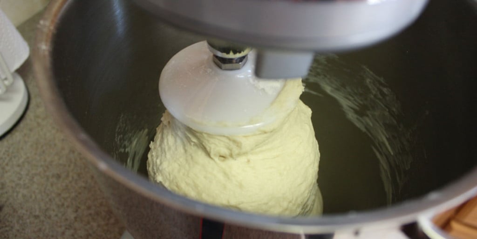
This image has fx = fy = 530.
Query: What's the z-distance of the metal screw on mixer at pixel (x=228, y=54) from the camera in mm? Return JSON.
Result: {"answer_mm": 360}
Query: Let's figure out how wide the bread dough at pixel (x=244, y=162) is. Report lengths in mm. Return JSON.
Result: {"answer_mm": 132}
Query: distance from camera to the bread dough at pixel (x=244, y=162) in mm? Return JSON.
Result: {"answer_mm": 405}
